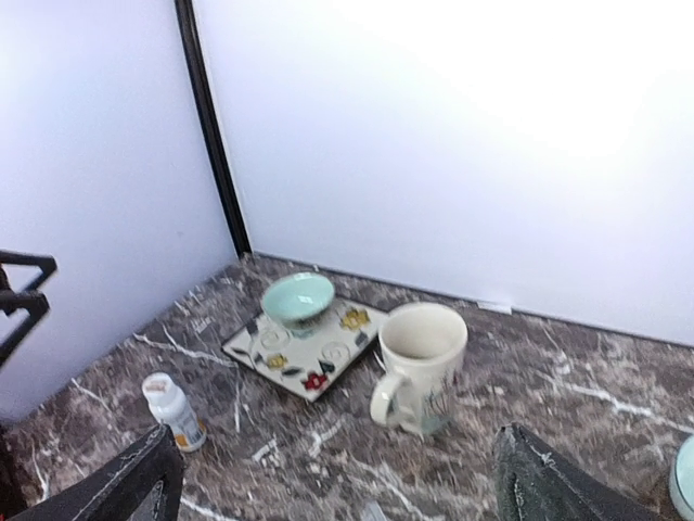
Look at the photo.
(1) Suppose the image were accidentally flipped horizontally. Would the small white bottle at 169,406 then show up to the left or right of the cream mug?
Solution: Right.
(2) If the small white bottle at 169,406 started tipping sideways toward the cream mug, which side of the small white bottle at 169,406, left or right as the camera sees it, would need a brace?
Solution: Right.
